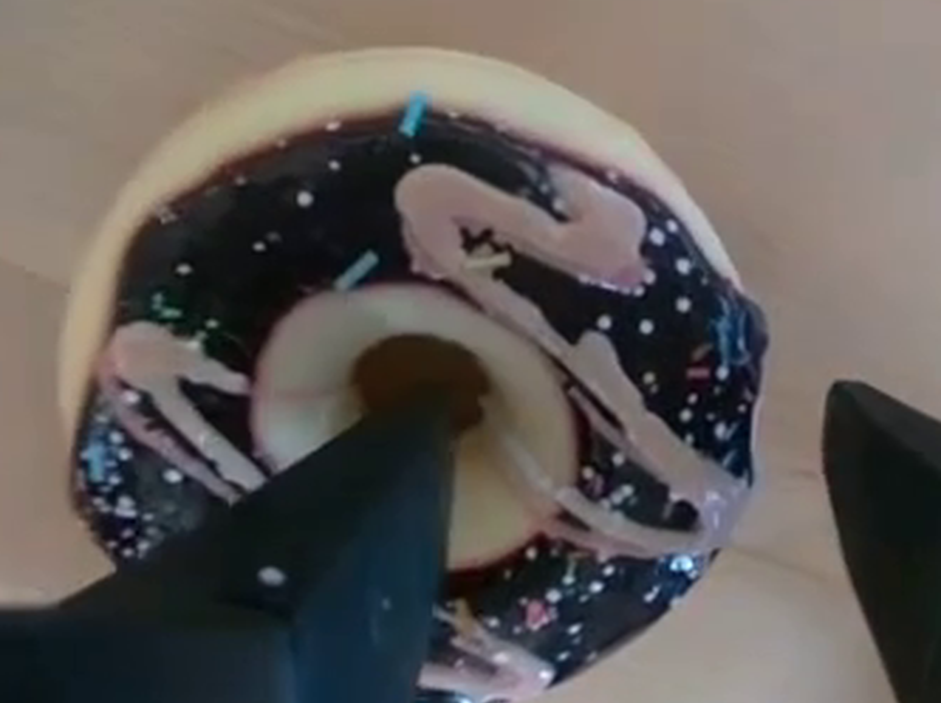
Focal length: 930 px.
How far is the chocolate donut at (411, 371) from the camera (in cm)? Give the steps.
Actual size ≈ 7.4 cm
Edge pixels: (111, 216), (736, 514)
Size in the image = sqrt((736 - 111)^2 + (514 - 216)^2) = 692 px
Depth = focal length * actual size / size in the image = 930 * 7.4 / 692 = 9.9 cm
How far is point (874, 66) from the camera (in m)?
0.126
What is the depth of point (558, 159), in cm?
8.9
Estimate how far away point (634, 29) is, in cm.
12.1
